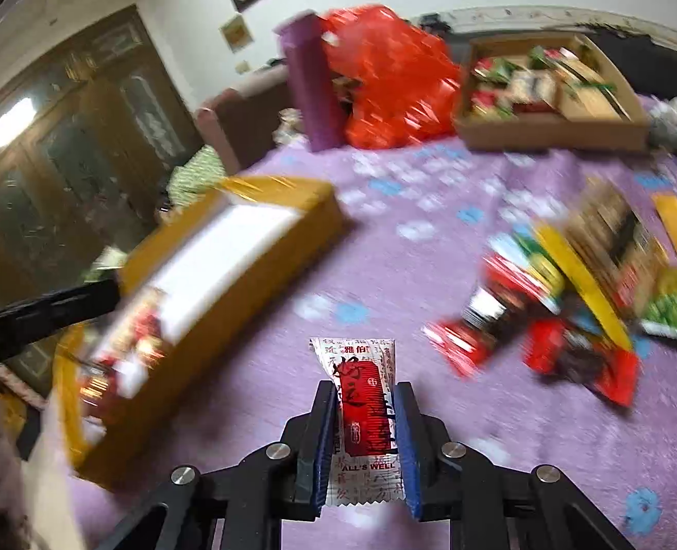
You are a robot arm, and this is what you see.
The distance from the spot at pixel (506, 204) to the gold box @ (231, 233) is 11.2 inches.
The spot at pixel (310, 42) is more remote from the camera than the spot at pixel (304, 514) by 11.3 inches.
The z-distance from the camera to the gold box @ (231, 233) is 13.8 inches.
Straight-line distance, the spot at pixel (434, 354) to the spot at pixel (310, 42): 16.5 inches.
